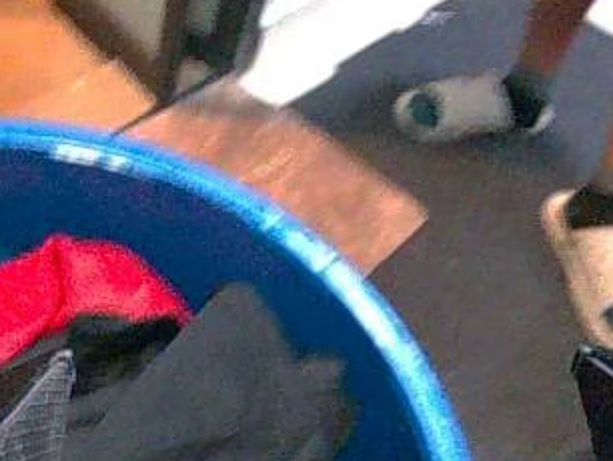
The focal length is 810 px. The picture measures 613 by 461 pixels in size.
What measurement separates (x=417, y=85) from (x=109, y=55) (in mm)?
471

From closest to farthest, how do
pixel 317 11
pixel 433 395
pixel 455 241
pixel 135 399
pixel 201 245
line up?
pixel 135 399
pixel 433 395
pixel 201 245
pixel 455 241
pixel 317 11

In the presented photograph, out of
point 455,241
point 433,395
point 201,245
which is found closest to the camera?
point 433,395

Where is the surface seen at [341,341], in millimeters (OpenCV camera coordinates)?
(14, 45, 328)

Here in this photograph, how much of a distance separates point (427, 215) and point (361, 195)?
92mm

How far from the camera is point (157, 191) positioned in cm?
34.7

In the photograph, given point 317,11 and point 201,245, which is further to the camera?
point 317,11

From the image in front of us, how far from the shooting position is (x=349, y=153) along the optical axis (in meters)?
1.130

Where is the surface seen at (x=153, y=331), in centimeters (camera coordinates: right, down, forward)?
(-5.4, 3.5, 27.8)

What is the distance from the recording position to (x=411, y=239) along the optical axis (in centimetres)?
105.1

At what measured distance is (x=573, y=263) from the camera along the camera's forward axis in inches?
42.46

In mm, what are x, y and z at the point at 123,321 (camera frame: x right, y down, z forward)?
(-63, 32, 275)

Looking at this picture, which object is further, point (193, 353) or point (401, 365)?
point (401, 365)

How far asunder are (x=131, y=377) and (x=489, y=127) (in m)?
1.034

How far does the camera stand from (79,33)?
1.166m

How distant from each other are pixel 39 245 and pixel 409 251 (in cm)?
71.9

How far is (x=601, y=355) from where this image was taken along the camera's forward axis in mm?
108

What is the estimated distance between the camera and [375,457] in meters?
0.311

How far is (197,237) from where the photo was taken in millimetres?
351

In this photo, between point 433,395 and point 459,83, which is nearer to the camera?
point 433,395

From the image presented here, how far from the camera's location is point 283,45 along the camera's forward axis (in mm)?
1246

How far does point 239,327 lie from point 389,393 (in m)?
0.067

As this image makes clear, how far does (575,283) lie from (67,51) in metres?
0.760
